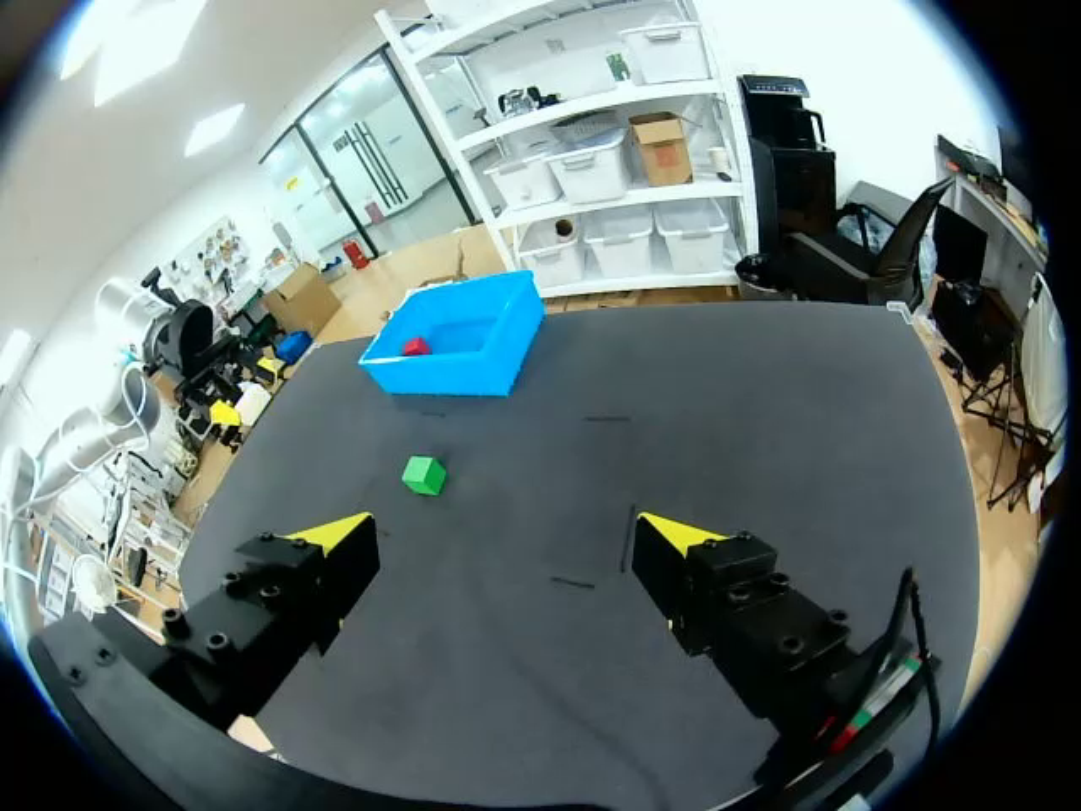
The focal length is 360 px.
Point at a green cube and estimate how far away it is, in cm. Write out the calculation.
Pixel: (424, 475)
Edges: (404, 470), (447, 481)
Size in pixels = √((447 − 404)² + (481 − 470)²) = 44 px
Real size ≈ 4.6 cm
Distance = focal length × real size ÷ size in pixels = 360 × 4.6 ÷ 44 = 37.6 cm
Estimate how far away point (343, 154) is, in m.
3.017
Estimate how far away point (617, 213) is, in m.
1.414
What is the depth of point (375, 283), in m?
3.182
